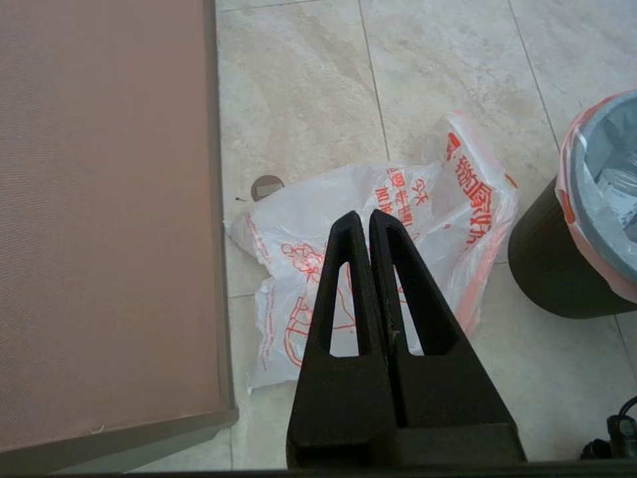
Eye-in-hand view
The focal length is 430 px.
Q: Depth reading at the new bag at (436, 205)?
A: 0.625 meters.
Q: What's the range from the camera to the bin at (561, 272)?
A: 0.560 meters.
Q: depth from camera for the spot at (378, 151)
A: 0.796 meters.
Q: From the viewpoint of this shot, is the spot at (635, 44) under 1.5 meters away?
A: Yes.
Q: What distance separates the spot at (253, 62) from the bin at (561, 272)?
A: 0.674 meters.
